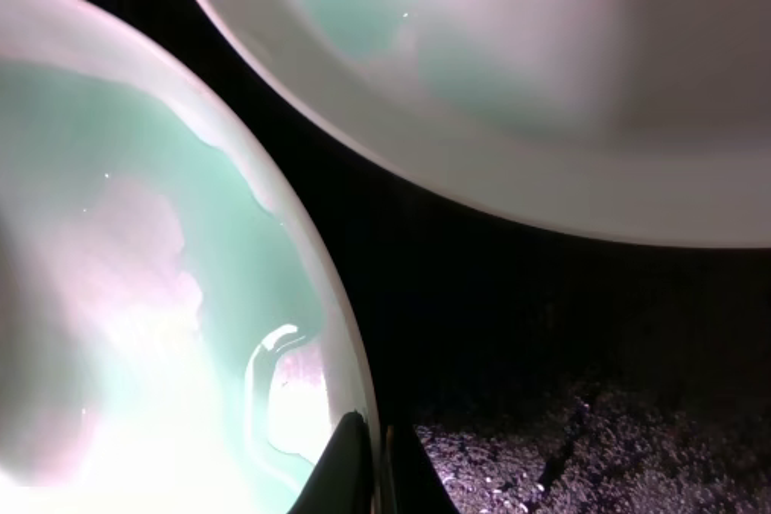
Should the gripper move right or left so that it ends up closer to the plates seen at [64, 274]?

Left

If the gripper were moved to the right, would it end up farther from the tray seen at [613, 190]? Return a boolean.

False

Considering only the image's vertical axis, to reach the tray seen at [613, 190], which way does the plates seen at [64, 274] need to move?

Up

